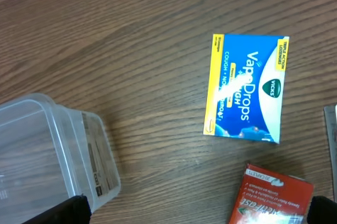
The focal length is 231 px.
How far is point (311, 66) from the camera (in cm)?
25.9
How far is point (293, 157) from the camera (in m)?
0.261
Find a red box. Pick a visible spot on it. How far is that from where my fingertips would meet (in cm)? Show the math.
Where the fingertips would meet: pixel (195, 209), depth ≈ 9.5 cm
Red box: pixel (269, 206), depth ≈ 23.5 cm
Ahead = object depth - fingertip depth = 23.5 - 9.5 = 14.0 cm
Right of the fingertips ≈ 7.5 cm
Down from the fingertips ≈ 4.9 cm
Total distance = sqrt(ahead^2 + right^2 + down^2) = sqrt(14.0^2 + 7.5^2 + 4.9^2) = 16.6 cm
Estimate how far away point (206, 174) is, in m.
0.277
